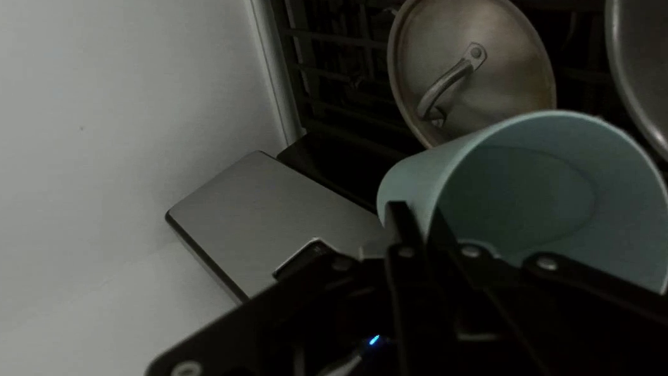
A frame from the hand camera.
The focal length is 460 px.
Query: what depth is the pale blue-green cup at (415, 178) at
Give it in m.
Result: 0.175 metres
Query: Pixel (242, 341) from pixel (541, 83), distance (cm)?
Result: 37.1 centimetres
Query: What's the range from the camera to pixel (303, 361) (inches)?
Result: 4.3 inches
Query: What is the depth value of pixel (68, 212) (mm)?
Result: 694 millimetres
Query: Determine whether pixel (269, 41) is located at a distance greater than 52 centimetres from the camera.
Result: yes
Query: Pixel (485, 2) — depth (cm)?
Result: 39.3 centimetres
